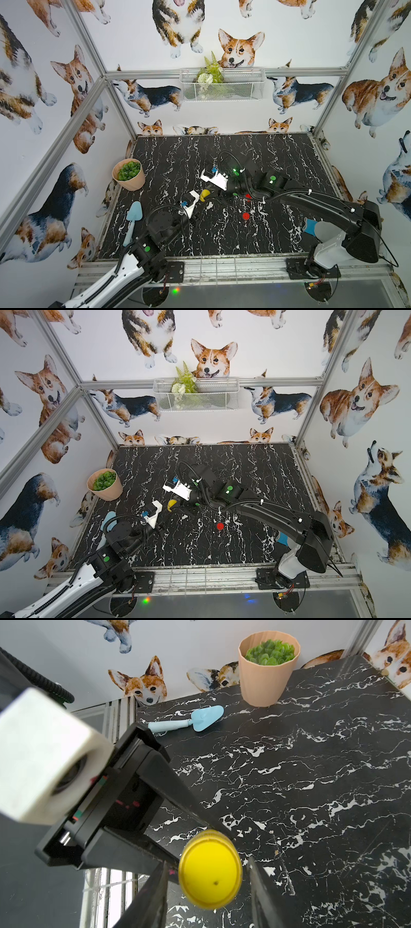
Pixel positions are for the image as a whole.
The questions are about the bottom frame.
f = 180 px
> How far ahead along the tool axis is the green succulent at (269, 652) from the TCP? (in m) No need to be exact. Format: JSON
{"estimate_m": 0.40}
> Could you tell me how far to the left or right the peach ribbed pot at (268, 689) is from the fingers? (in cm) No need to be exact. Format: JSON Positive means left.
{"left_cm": -13}
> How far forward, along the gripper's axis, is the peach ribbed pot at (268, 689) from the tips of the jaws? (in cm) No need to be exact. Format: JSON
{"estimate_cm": 39}
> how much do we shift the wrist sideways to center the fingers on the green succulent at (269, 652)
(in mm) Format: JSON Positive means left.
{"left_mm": -128}
